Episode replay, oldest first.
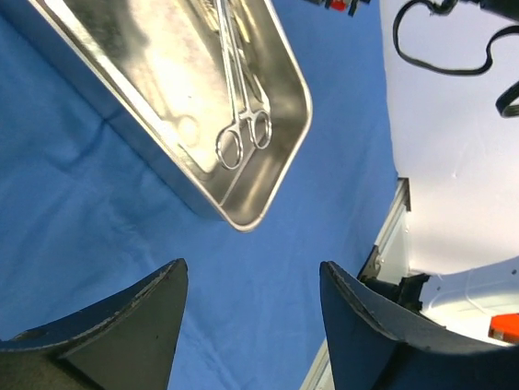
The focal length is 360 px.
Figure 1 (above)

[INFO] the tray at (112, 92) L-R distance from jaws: left 0.080 m
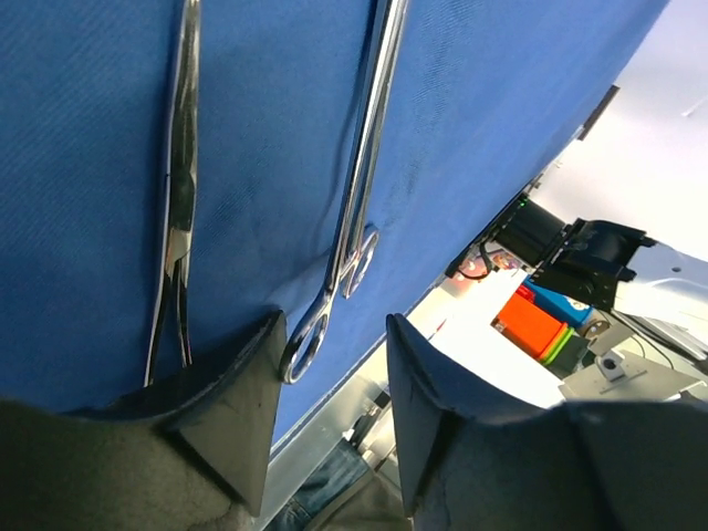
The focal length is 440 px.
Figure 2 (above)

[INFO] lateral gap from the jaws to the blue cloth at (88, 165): left 0.029 m
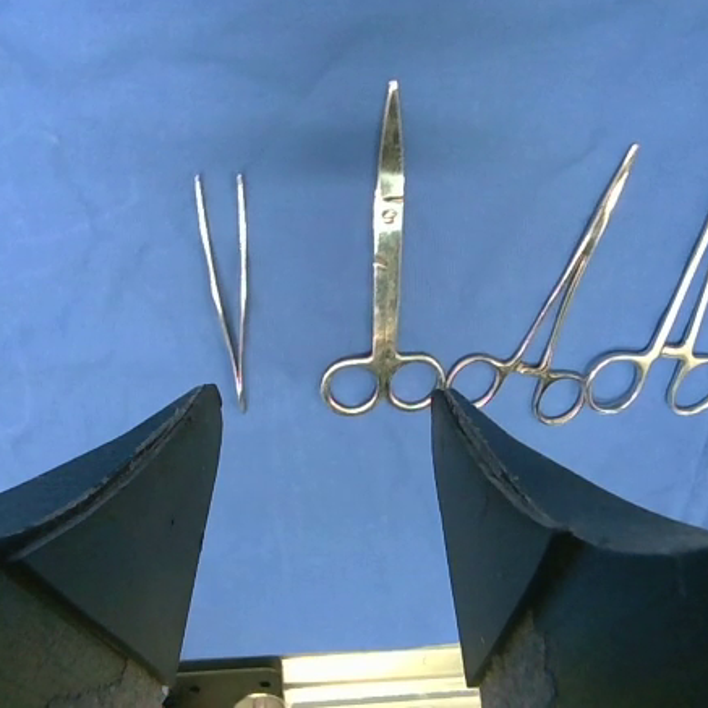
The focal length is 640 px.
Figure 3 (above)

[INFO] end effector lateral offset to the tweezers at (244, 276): left 0.037 m
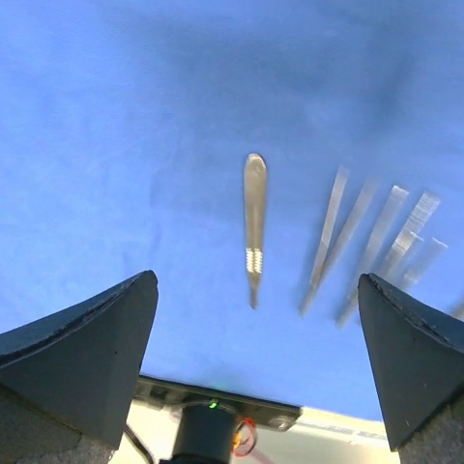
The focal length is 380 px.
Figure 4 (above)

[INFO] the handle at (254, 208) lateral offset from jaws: left 0.006 m
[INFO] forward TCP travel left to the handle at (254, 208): 0.074 m
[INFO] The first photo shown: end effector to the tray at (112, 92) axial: 0.096 m
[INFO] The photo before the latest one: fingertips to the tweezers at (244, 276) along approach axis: 0.087 m
